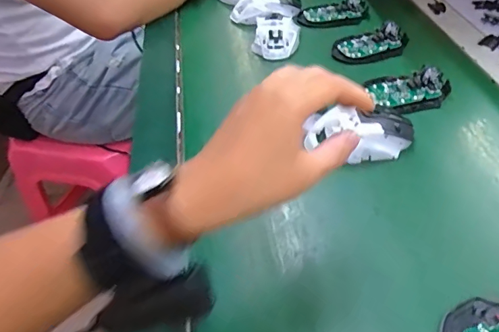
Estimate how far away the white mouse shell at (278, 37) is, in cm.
62.0
